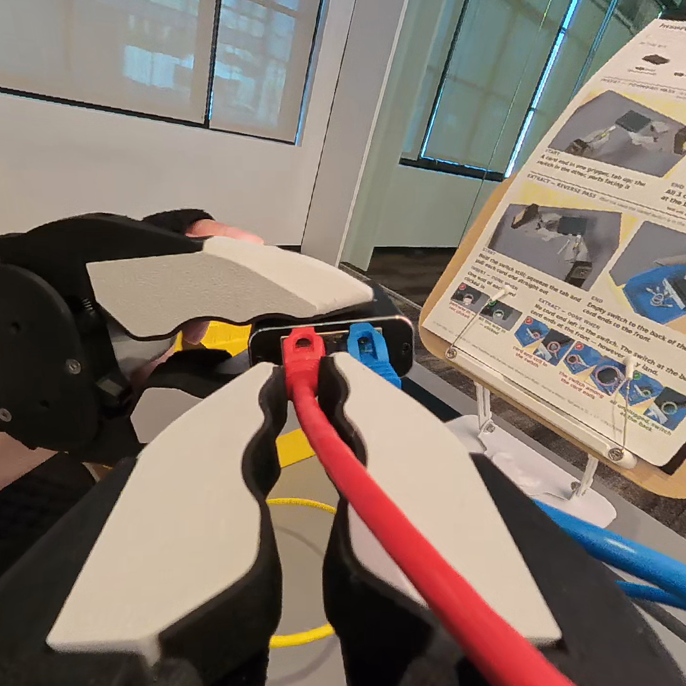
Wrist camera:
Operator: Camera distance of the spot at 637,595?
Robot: About 19.1 cm from the camera.
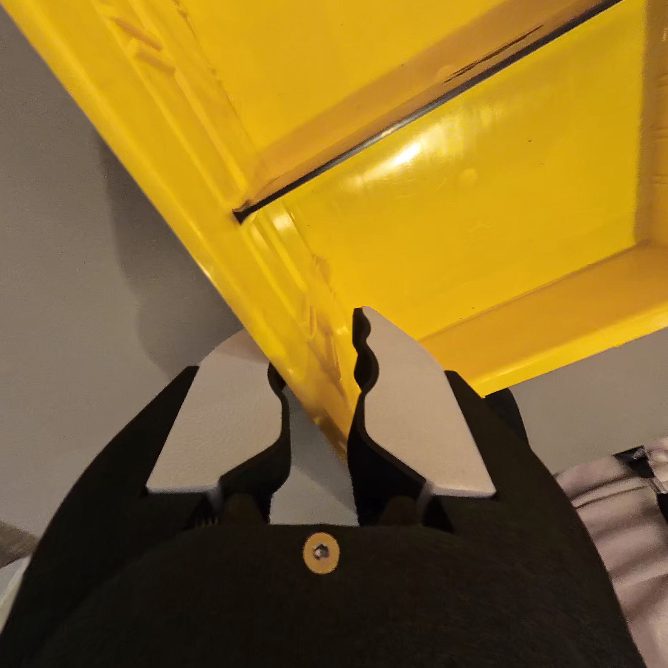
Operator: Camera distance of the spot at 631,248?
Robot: About 19.7 cm from the camera.
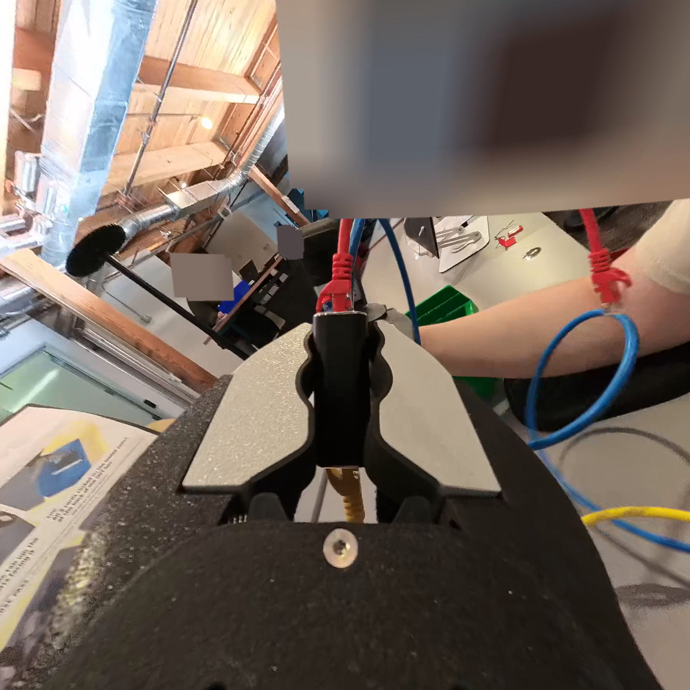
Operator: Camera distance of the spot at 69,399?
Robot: About 353.0 cm from the camera.
